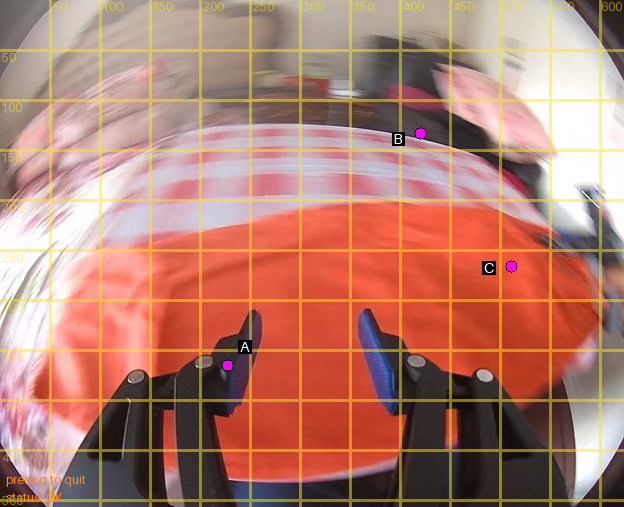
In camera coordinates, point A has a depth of 74 millimetres.
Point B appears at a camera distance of 666 millimetres.
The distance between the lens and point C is 213 millimetres.
